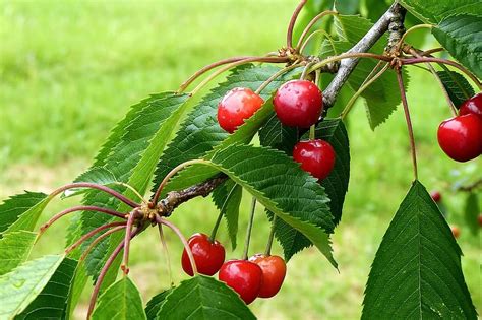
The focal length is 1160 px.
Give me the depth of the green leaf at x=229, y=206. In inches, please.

22.8in.

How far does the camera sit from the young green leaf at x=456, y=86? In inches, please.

23.3in.

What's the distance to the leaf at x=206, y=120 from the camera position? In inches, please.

22.0in.

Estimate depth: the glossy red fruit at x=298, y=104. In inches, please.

19.8in.

